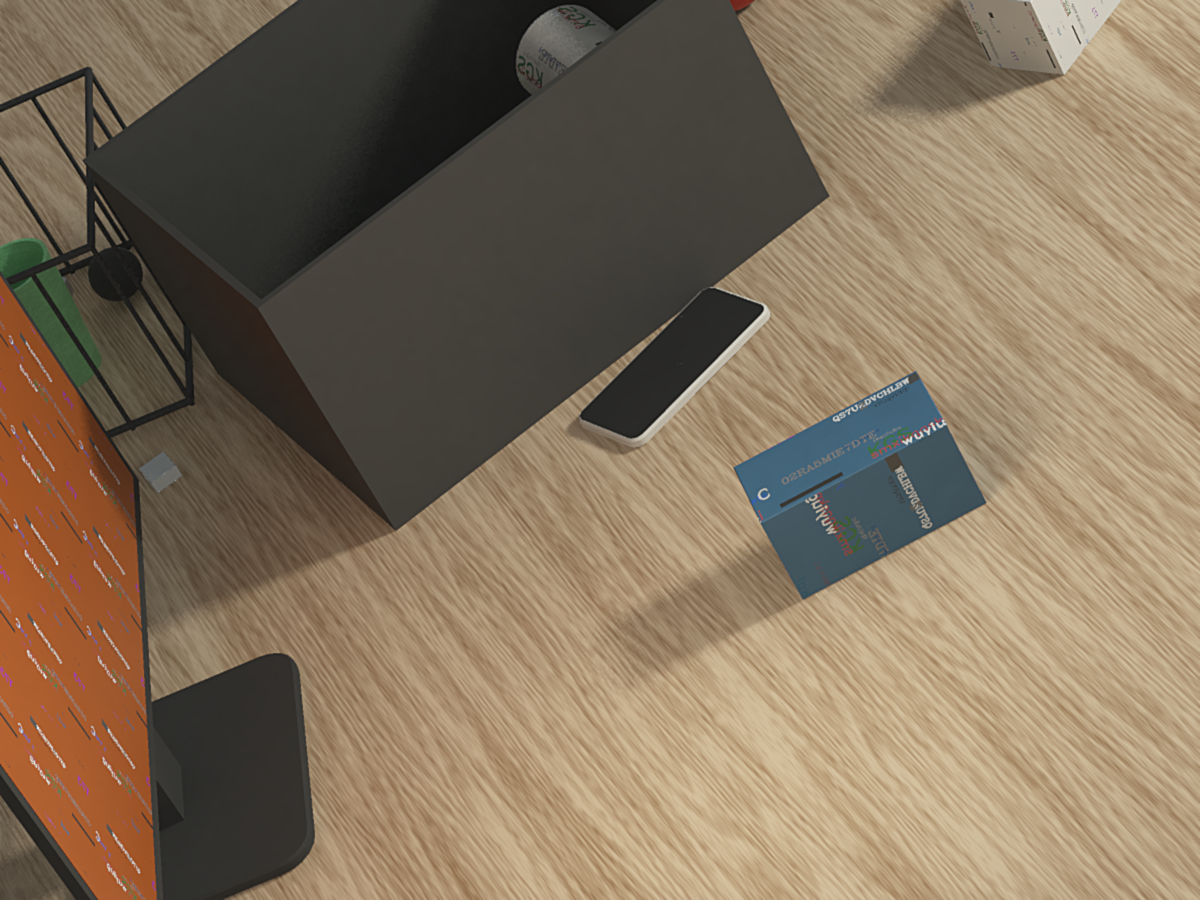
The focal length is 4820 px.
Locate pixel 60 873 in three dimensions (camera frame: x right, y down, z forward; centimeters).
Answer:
(-33.0, 25.9, 294.8)

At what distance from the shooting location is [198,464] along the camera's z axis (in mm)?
3572

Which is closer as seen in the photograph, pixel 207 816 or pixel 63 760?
pixel 63 760

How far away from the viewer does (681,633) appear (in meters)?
3.200

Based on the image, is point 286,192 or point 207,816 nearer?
point 207,816

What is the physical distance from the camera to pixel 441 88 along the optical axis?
3.639 metres

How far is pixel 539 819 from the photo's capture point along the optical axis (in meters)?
3.124

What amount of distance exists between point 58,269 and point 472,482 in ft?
1.890

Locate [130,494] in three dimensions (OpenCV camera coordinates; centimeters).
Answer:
(-33.3, 3.2, 342.0)

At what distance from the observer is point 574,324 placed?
11.214 ft

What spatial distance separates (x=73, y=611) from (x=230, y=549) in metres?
0.318

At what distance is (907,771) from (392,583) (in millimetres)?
504

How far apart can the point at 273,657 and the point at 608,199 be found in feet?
1.307

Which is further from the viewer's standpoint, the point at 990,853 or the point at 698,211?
the point at 698,211

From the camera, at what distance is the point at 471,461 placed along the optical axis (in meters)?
3.420

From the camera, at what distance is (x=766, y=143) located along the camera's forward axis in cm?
343.9

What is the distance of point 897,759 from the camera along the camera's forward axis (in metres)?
3.023
